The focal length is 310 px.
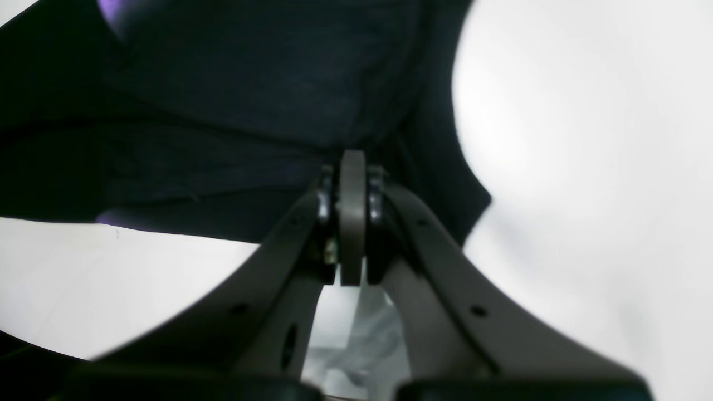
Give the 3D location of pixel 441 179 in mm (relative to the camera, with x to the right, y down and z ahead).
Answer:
(47, -12, 171)

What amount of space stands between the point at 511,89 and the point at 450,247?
0.466 feet

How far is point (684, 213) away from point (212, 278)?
0.949 feet

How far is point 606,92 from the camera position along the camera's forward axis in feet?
0.55

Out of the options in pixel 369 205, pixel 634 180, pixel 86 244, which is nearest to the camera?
pixel 369 205

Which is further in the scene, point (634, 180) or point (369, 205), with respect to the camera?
point (634, 180)

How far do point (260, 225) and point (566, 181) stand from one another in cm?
18.2

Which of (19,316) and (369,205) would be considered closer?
(369,205)

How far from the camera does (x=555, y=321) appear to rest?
0.587 ft

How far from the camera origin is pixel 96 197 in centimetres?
20.2

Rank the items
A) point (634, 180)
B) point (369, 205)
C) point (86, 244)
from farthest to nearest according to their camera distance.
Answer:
point (86, 244)
point (634, 180)
point (369, 205)

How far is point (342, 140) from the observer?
17.7 centimetres

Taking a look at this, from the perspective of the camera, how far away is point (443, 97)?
6.75 inches

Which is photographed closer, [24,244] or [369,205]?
[369,205]

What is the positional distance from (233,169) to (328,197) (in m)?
0.11

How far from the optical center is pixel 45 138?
19.8 centimetres

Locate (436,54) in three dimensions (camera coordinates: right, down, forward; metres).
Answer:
(0.044, -0.081, 0.170)

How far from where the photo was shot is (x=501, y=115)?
0.585 ft

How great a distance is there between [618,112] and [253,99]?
0.21 m

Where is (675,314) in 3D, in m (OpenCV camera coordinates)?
(0.178, 0.064, 0.167)

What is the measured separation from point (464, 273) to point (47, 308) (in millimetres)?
333

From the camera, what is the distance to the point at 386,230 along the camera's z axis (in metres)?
0.09

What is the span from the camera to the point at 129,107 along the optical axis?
0.19 meters
